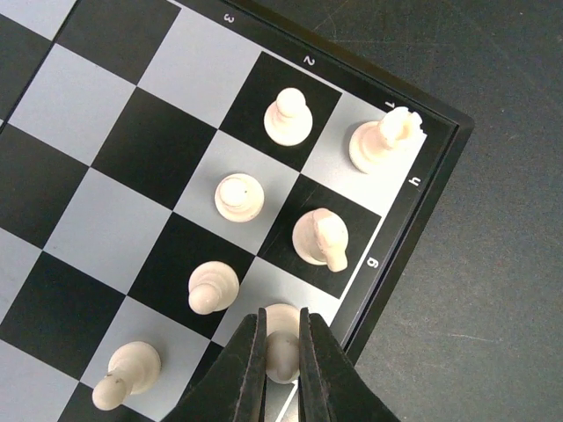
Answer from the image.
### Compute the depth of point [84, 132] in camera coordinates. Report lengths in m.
0.115 m.

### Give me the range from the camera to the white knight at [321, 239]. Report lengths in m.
0.087 m.

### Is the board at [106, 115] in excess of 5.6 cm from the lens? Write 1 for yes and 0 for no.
1

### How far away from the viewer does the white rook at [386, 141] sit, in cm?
9.2 cm.

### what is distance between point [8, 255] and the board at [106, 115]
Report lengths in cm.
5.6 cm.

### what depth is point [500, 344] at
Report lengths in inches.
5.2 in.

